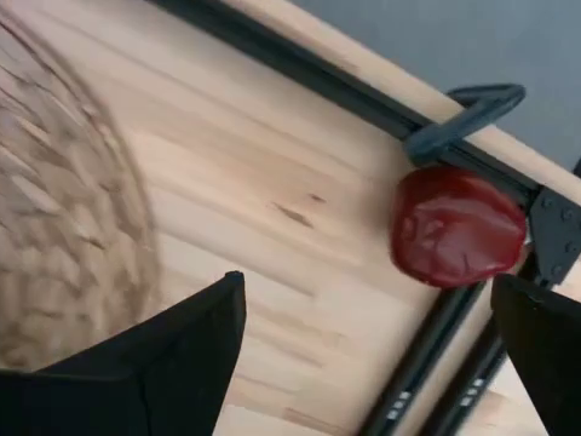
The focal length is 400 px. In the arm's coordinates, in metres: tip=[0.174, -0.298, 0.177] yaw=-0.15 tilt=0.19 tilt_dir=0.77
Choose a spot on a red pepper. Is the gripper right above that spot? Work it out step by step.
Red pepper: pixel (458, 224)
Where the gripper would land: (325, 193)
Gap right in the picture ≈ 0.075 m
Gap up in the picture ≈ -0.011 m
Picture right, in the arm's axes = (cos(yaw), sin(yaw)) = (cos(-0.15), sin(-0.15)) = (0.989, -0.149)
Picture up, in the arm's axes = (-sin(yaw), cos(yaw)) = (0.149, 0.989)
Move = gap right × picture right + gap up × picture up = 0.075 × (0.989, -0.149) + (-0.011) × (0.149, 0.989) = (0.073, -0.022) m
Target = tip + move = (0.174, -0.298) + (0.073, -0.022) = (0.247, -0.320) m
Length of the move = √(0.073² + (-0.022)²) = 0.076 m
Lined up (within 0.02 m)? 0.076 ≥ 0.02, so no
